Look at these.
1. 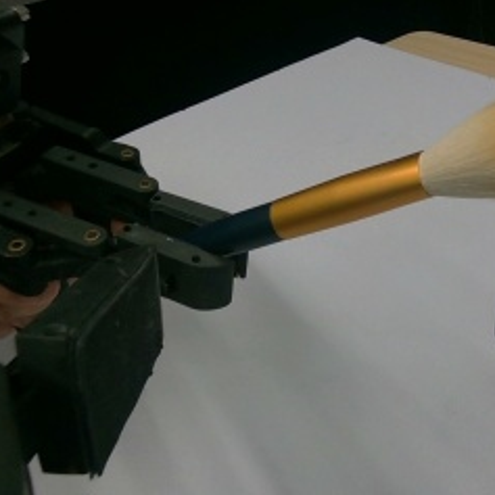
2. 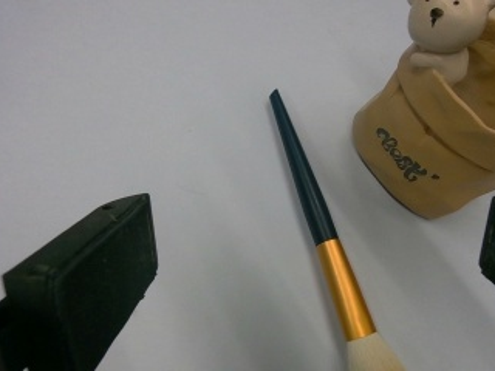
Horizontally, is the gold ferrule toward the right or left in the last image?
right
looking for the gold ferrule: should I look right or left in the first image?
right
